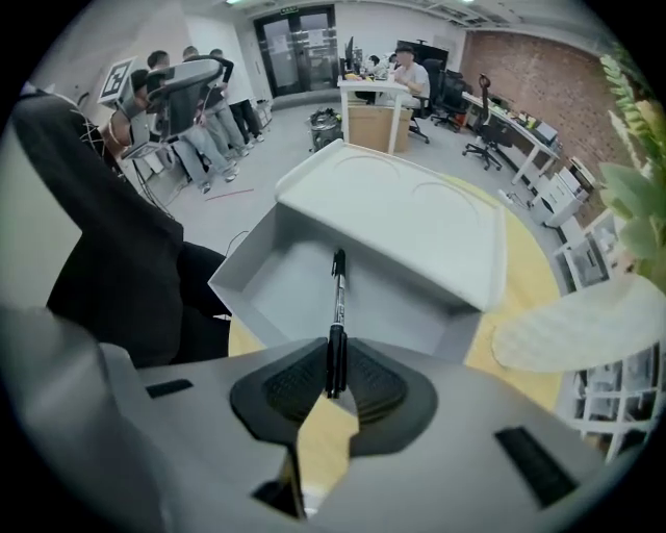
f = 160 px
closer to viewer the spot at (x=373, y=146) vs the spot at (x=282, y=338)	The spot at (x=282, y=338).
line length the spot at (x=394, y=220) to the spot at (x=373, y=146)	189.7 cm.
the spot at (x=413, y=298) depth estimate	16.2 cm.
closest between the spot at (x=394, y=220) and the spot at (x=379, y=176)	The spot at (x=394, y=220).
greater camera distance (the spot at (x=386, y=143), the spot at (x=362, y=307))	The spot at (x=386, y=143).
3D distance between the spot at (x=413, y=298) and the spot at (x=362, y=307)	5.8 cm.
